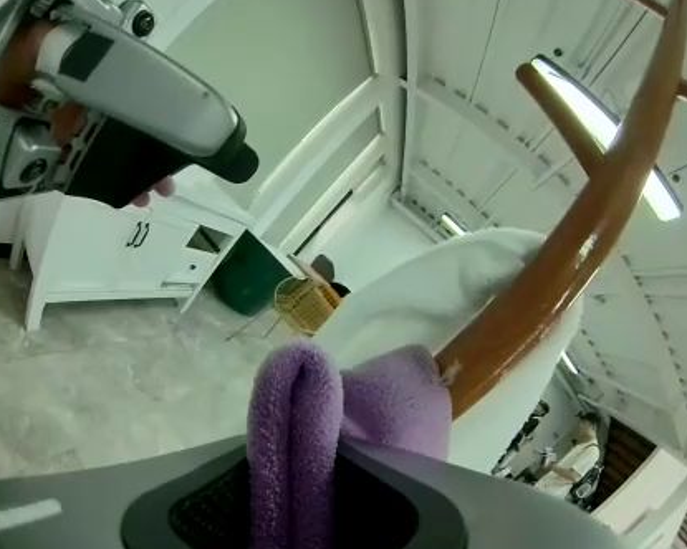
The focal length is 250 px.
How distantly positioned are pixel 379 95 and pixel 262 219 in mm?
1704

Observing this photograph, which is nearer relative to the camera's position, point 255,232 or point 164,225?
point 164,225

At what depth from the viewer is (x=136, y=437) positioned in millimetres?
615

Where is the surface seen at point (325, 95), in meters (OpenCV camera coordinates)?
(-0.110, -1.598, 2.039)

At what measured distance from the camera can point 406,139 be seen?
3206 millimetres

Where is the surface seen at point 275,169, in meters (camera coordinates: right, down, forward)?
(-0.617, -1.017, 2.287)

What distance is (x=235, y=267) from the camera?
1870mm

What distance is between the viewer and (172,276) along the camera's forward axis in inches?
45.55

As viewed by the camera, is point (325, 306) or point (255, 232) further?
point (325, 306)

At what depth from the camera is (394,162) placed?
3.924m

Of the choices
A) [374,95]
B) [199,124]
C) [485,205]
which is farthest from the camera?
[485,205]

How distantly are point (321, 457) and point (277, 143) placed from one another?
93.36 inches

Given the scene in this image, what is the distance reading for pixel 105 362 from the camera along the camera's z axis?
730 mm

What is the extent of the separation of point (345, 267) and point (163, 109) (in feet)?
16.109

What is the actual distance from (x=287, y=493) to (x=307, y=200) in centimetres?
322.0

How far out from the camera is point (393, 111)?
2788mm

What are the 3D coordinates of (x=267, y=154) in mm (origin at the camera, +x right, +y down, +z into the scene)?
(-625, -1057, 2045)

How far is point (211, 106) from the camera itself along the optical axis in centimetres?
7.7

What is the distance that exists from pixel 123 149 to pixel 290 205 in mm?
2903

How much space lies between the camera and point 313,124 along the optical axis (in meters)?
2.233

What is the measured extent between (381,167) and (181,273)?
11.444 feet

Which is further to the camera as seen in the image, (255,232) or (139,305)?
(255,232)

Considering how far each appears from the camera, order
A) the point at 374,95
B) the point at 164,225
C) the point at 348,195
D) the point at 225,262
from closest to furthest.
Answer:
the point at 164,225 → the point at 225,262 → the point at 374,95 → the point at 348,195
